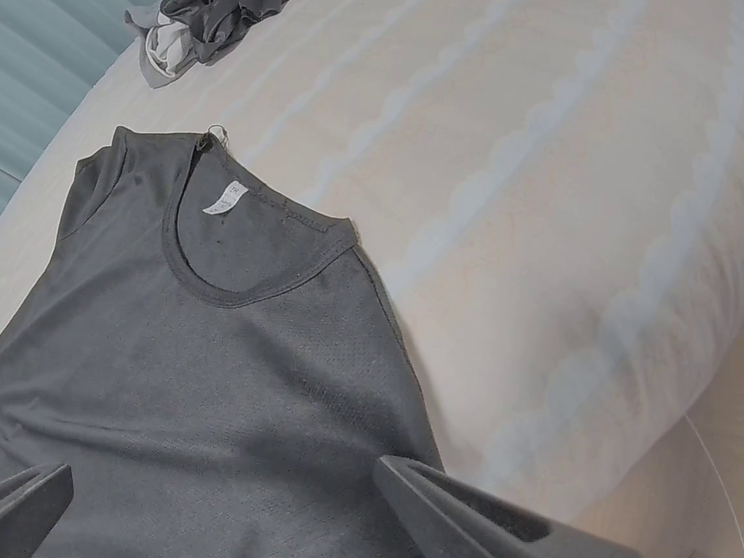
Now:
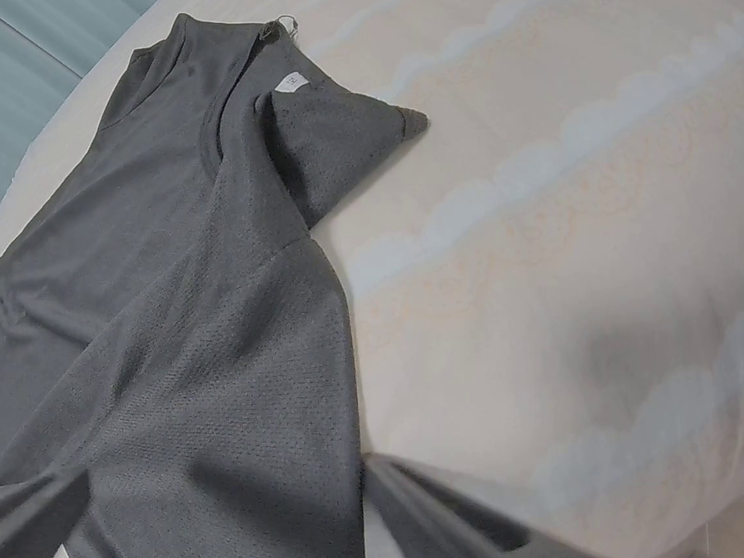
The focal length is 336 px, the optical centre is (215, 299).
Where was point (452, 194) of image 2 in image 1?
[377, 274]
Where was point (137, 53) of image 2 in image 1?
[82, 163]
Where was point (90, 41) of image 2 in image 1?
[22, 143]
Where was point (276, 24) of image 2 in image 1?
[208, 134]
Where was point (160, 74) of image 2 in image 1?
[109, 184]
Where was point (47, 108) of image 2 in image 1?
out of view
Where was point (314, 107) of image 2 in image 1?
[259, 215]
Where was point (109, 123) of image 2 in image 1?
[67, 234]
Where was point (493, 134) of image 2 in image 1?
[400, 218]
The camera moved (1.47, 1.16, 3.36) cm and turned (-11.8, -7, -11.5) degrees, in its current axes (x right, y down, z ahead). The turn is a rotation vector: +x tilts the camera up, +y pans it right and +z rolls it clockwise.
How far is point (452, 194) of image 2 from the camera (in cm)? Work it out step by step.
Match in image 1: (377, 274)
Lens distortion: too large to triangulate
Depth: about 9.3 cm
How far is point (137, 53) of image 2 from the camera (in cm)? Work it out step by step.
Match in image 1: (82, 163)
Lens distortion: too large to triangulate
Depth: about 38.4 cm
